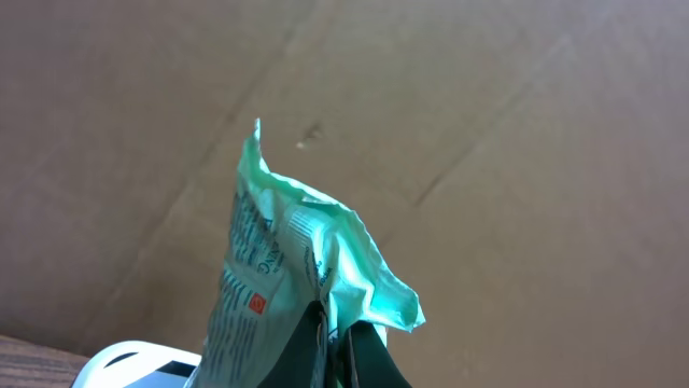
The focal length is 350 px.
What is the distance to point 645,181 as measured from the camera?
11.60 inches

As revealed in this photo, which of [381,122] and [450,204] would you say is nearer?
[381,122]

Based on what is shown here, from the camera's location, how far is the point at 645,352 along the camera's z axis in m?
0.408

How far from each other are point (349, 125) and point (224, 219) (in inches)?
4.03

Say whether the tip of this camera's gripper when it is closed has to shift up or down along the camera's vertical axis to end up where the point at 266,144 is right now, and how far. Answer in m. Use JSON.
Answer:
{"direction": "up", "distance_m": 0.064}

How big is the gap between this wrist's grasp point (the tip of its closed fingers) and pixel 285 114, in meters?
0.145

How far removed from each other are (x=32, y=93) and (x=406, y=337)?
0.319m

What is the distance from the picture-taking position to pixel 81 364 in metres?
0.239

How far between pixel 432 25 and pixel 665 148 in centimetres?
23.5

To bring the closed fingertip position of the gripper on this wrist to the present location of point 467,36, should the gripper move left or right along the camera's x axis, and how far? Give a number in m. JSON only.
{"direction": "right", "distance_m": 0.078}

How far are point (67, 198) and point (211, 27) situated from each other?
133mm

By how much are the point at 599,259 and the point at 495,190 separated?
15.0 centimetres

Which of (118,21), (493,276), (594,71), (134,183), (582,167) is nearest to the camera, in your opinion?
(118,21)

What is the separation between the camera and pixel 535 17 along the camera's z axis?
217 millimetres

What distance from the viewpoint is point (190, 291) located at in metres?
0.248

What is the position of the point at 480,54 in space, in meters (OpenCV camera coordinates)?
(0.088, -0.087, 0.219)

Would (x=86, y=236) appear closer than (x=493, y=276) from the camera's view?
Yes

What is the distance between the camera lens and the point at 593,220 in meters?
0.301

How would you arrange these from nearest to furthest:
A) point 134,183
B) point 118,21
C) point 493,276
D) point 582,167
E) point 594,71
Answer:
point 118,21 < point 134,183 < point 594,71 < point 582,167 < point 493,276

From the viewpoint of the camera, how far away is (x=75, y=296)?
0.761 feet

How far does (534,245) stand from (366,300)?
26.8 cm

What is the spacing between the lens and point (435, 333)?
324 millimetres

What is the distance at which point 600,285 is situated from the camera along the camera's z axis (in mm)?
340

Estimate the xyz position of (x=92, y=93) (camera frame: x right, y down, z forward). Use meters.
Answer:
(-0.133, -0.053, 0.185)

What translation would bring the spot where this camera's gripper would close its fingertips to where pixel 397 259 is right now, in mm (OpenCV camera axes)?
(45, 18, 182)

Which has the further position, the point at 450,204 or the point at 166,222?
the point at 450,204

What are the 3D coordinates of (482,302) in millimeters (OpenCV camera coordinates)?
(129, 100, 318)
